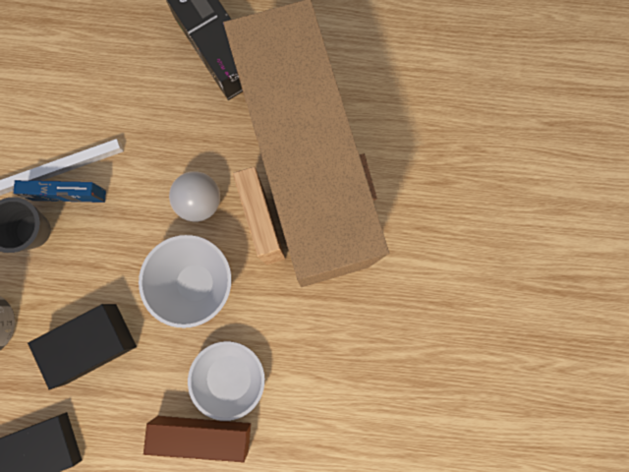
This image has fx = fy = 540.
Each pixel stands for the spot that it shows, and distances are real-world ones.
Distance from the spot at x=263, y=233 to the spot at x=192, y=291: 15cm
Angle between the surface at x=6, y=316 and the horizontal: 90 degrees
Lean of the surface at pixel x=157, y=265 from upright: 25 degrees
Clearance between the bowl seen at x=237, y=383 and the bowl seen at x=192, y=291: 3cm
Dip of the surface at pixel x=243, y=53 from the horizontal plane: 0 degrees
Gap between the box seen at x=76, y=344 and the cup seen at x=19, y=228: 9cm
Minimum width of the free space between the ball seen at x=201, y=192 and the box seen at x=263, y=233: 3cm
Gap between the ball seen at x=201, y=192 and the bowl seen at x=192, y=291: 2cm
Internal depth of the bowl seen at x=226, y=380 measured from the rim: 2cm
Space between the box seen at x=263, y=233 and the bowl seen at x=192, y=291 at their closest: 4cm
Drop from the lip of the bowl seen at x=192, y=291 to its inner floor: 5cm
